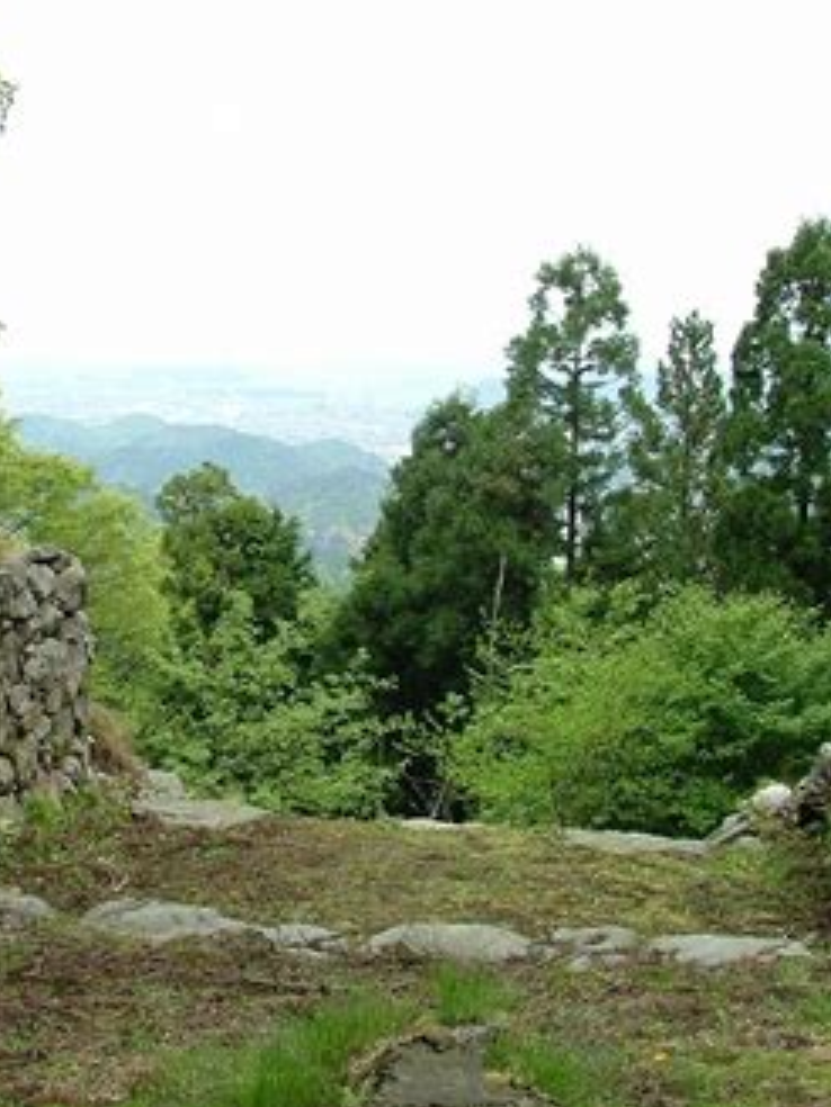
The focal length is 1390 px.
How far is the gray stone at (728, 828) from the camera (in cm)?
950.4
